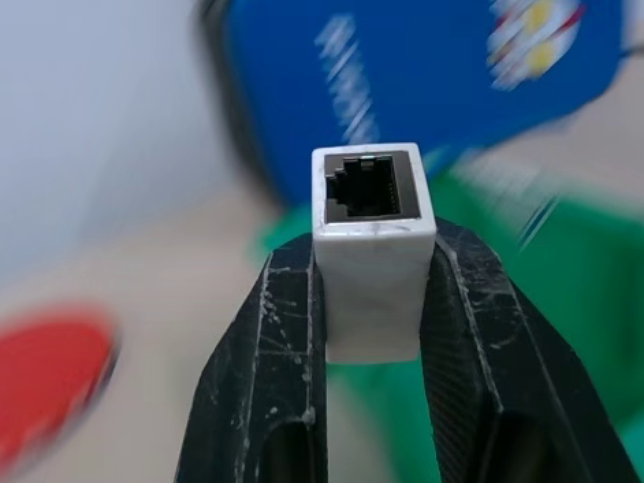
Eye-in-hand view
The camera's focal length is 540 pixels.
(1) What's the straight distance from pixel (398, 259) over to pixel (297, 45) (centimeters)? Roughly is fine. Answer in JSON.
Solution: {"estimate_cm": 31}
(2) Is the camera closer to pixel (398, 259) than to pixel (346, 90)? Answer in JSON.
Solution: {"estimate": true}
(3) What's the depth of the coupler at pixel (373, 241) in this frame (centimeters)? Roughly is fine. Answer in JSON.
Solution: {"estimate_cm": 8}
(4) the depth at pixel (280, 322) (centimeters)? Roughly is fine. Answer in JSON.
Solution: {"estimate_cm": 7}
(5) How much more distant from the viewpoint is pixel (557, 69) than pixel (259, 378) (centimeters)? Roughly is fine. Answer in JSON.
Solution: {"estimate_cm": 39}
(6) From where this photo was taken, how far away is pixel (297, 45) (centimeters)? Roughly is fine. Answer in JSON.
Solution: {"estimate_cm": 36}
(7) How far does the camera sit from pixel (238, 101) (centimeters)? Roughly is fine. Answer in JSON.
Solution: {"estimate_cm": 38}
